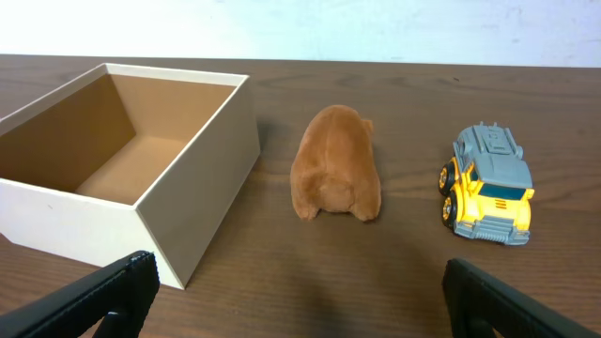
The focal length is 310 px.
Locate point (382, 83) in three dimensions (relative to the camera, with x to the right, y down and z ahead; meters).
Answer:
(0.143, -0.143, 0.512)

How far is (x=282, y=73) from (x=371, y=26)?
179 mm

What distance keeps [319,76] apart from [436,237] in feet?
1.163

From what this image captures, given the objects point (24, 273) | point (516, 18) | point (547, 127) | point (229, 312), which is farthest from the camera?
point (516, 18)

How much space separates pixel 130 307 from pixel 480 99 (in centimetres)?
51.6

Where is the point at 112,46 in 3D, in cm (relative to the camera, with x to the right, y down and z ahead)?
(-39.0, -25.5, 63.4)

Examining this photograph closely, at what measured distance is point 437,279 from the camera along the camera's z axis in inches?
9.86

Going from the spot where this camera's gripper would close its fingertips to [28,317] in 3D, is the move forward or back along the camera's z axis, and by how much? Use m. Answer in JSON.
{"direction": "back", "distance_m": 0.034}

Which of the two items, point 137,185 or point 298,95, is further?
point 298,95

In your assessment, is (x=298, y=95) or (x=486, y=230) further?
(x=298, y=95)

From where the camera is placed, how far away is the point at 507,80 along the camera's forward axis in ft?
1.657

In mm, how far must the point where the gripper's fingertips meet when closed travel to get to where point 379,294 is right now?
176

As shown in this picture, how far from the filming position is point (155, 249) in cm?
20.9

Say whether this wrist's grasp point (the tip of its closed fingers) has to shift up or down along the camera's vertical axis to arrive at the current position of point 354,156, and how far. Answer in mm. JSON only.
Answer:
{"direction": "up", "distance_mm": 45}

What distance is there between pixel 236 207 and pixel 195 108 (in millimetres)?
126

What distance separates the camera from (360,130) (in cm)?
27.7

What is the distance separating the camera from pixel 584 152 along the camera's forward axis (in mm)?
361

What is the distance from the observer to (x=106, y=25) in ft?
1.988

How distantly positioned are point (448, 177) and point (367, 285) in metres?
0.137

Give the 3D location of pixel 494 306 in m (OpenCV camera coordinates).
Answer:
(0.046, 0.033, 0.071)

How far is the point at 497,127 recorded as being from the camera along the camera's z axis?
290 millimetres

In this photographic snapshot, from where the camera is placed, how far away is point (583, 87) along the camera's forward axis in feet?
1.562

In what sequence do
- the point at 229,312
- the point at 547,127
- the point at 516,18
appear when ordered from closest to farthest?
the point at 229,312 → the point at 547,127 → the point at 516,18

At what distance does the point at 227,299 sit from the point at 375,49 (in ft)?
1.633

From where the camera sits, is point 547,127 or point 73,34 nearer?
point 547,127

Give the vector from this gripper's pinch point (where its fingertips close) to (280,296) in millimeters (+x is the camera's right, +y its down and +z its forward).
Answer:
(-14, 69, 151)

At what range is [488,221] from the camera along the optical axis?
24.7 cm
